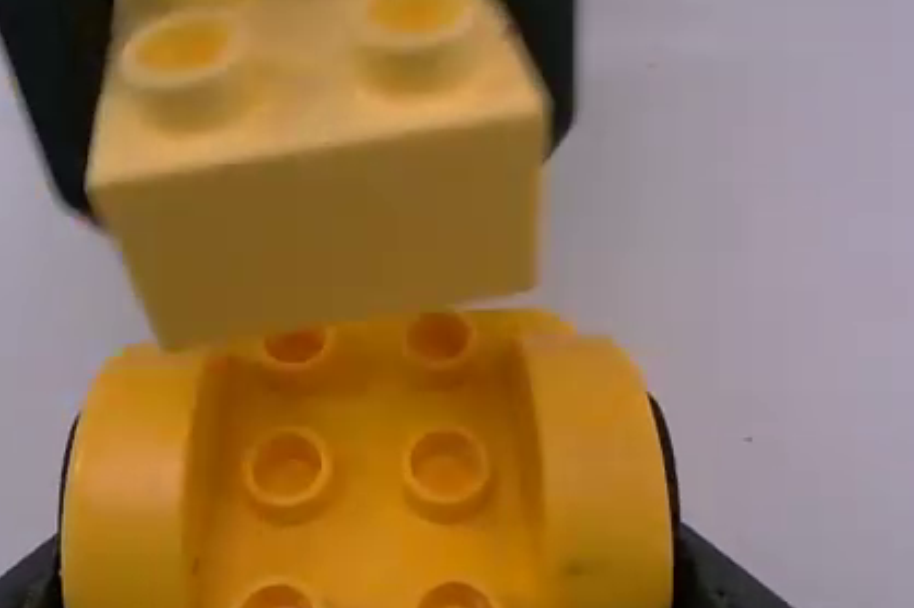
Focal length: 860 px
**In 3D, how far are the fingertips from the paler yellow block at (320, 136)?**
Distance is 5.5 centimetres.

